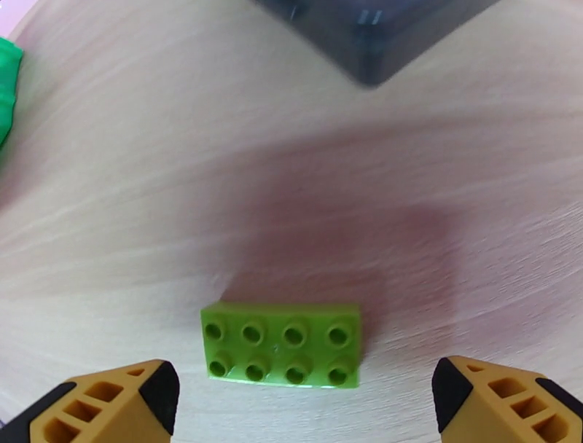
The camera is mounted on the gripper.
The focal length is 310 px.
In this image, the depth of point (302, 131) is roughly 13 centimetres.
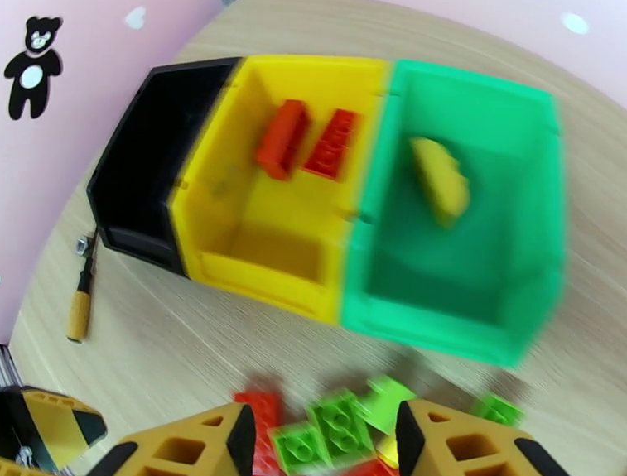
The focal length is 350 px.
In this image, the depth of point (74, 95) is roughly 36 centimetres.
